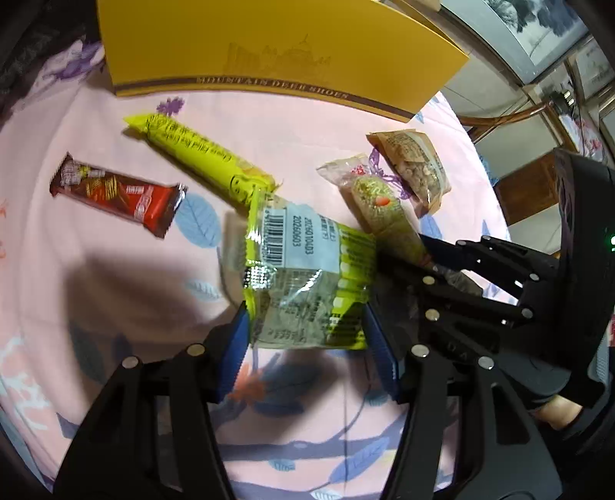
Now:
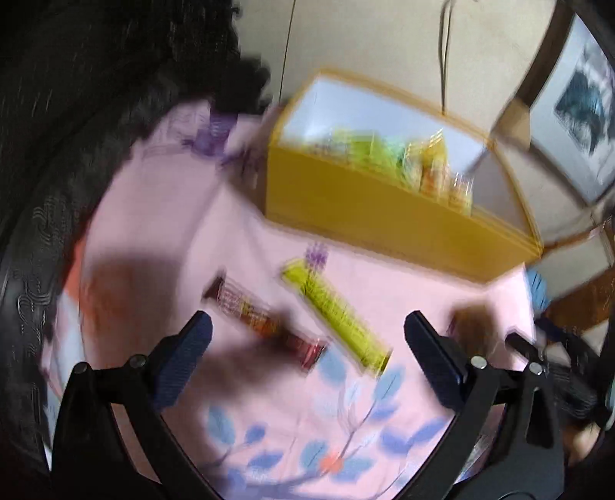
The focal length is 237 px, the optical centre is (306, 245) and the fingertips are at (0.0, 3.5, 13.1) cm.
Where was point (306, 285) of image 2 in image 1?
[148, 124]
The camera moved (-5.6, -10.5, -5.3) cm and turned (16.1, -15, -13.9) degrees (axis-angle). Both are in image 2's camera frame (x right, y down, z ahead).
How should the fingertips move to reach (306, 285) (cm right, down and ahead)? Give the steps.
In image 1: (148, 124)
Lens distortion: too large to triangulate
Depth ≈ 22.3 cm
Right of the camera = (x - centre x) * depth / focal length = (306 - 306) * 22.3 / 237 = 0.0 cm
Down from the camera = (y - centre y) * depth / focal length = (285 - 245) * 22.3 / 237 = 3.8 cm
Offset = (right, down, depth) - fingertips = (0.0, 3.8, 22.3) - (0.0, 3.5, 13.1) = (0.0, 0.3, 9.2) cm
Between the fingers? no
